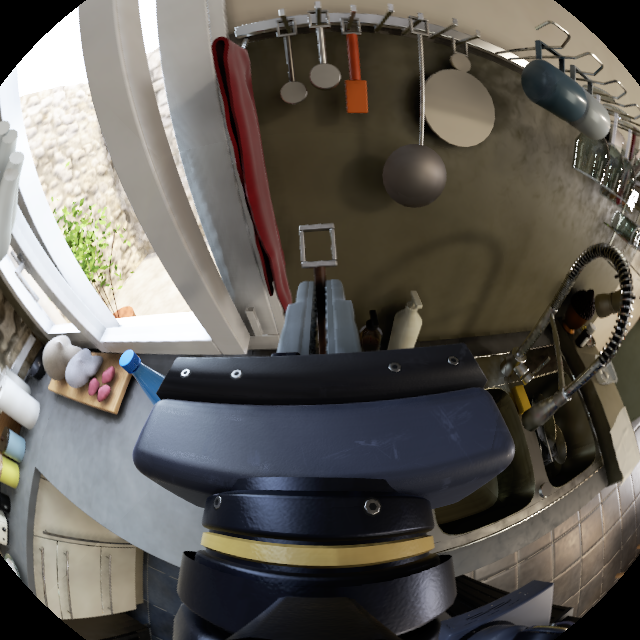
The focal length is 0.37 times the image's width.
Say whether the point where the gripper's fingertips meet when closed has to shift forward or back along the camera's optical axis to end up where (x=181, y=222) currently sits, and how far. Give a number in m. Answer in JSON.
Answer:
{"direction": "forward", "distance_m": 0.137}

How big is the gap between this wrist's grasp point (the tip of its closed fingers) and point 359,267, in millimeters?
326

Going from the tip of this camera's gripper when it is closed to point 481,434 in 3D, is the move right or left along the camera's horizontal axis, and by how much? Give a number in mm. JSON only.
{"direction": "right", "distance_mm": 40}

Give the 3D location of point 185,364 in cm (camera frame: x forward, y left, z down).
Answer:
(7.8, 5.0, 1.7)

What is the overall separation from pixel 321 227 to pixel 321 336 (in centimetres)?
7.4

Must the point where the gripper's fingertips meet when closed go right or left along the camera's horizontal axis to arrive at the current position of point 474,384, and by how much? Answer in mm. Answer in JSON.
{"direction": "right", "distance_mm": 47}

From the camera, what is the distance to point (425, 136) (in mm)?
271

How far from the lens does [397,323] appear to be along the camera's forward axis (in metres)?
0.511

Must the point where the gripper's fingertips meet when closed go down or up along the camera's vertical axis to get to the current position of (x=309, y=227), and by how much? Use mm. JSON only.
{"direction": "up", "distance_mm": 45}

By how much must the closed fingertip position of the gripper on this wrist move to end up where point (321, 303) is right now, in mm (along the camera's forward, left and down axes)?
(-5, 0, 7)

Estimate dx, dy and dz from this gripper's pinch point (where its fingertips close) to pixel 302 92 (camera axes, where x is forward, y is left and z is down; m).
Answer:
(0.038, 0.023, -0.265)

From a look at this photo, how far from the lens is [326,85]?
179 millimetres

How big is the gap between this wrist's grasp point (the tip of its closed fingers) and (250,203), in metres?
0.167

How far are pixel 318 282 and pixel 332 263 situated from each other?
0.62 inches

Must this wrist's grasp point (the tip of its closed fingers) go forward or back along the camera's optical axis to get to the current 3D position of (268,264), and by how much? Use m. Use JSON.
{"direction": "forward", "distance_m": 0.226}

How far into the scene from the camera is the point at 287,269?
471mm

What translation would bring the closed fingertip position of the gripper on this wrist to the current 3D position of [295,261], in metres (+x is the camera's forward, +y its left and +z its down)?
(0.294, 0.049, -0.096)

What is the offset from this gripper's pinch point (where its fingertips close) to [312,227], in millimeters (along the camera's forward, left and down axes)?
(-9, 6, -44)

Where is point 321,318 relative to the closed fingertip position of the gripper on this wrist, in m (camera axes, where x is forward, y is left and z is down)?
(-0.004, 0.000, 0.017)
